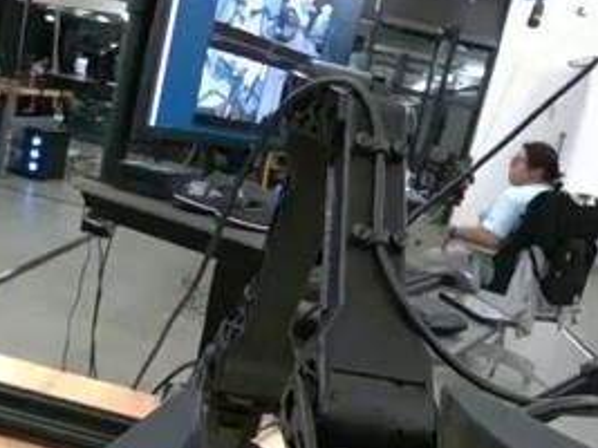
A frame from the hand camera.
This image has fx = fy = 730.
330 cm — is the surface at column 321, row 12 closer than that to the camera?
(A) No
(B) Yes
(B)
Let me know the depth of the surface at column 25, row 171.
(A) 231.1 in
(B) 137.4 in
(A)
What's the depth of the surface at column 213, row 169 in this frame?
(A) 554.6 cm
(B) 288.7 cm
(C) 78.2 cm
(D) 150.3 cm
(D)
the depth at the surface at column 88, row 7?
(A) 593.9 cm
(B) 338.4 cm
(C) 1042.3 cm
(A)
